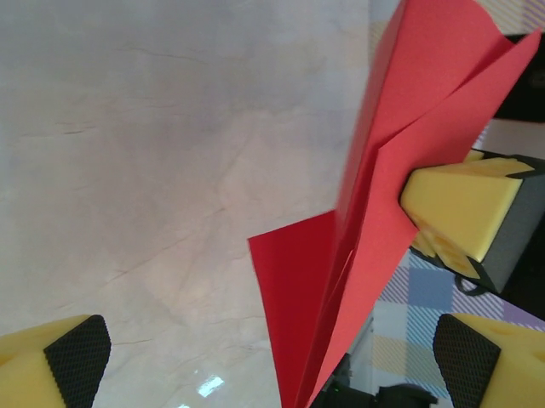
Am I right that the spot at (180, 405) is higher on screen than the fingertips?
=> No.
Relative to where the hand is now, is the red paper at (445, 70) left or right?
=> Right.
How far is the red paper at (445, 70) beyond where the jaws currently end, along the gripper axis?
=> 2.6 in.
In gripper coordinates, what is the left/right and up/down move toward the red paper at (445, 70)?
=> 2.6 in to the right; 2.5 in up.
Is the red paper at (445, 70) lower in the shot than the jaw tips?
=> No.
